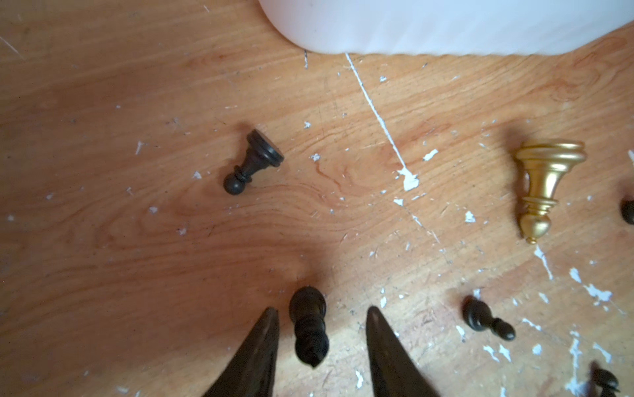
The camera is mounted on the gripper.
(1) Is rightward gripper motion going to take it toward the small gold pawn located at <549, 157>? Return a boolean.
Solution: True
(2) The gripper stays where it is. In which sideways direction in the picture should the black pawn located at <263, 153> be moved to line up with it?
Solution: Right
